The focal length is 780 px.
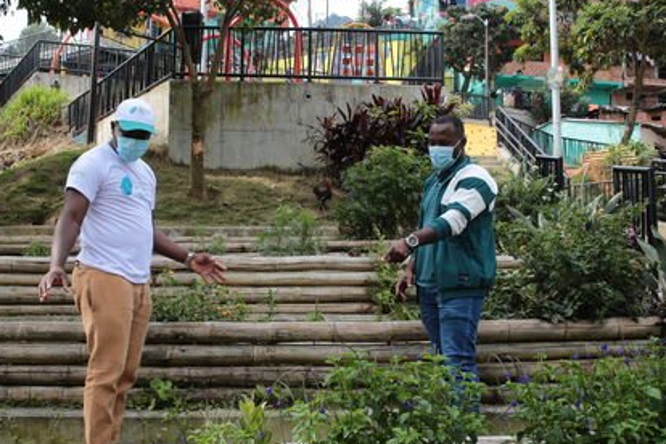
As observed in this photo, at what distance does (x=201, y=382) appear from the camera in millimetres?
5295

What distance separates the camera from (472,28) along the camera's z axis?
1734 inches

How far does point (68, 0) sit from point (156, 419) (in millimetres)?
7263

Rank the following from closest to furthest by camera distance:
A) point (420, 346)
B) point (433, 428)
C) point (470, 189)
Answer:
point (433, 428) < point (470, 189) < point (420, 346)

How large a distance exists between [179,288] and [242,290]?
552mm

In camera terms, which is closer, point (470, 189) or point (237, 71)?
point (470, 189)

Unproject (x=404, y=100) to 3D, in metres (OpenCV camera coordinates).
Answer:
(1.23, -2.10, 13.69)

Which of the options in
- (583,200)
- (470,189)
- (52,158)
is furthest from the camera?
(52,158)

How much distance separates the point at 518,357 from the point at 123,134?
3090 mm

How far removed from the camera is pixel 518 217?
702 cm

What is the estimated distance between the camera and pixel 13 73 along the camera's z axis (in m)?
28.4

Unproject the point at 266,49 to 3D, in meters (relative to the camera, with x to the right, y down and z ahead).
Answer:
(-1.18, -3.04, 13.88)

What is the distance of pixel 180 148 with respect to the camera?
1299cm

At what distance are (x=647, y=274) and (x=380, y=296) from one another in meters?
2.06

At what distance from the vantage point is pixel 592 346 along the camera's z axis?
554 centimetres

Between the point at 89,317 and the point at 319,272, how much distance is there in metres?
3.42

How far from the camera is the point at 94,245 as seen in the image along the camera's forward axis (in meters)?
3.94

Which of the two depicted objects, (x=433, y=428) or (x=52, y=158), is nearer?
(x=433, y=428)

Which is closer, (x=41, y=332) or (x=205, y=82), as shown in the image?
(x=41, y=332)

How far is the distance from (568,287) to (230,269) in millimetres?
2948

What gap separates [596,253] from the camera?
593cm

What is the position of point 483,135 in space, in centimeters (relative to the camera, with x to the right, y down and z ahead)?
(388, -222, 2051)

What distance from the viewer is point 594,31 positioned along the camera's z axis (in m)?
27.4
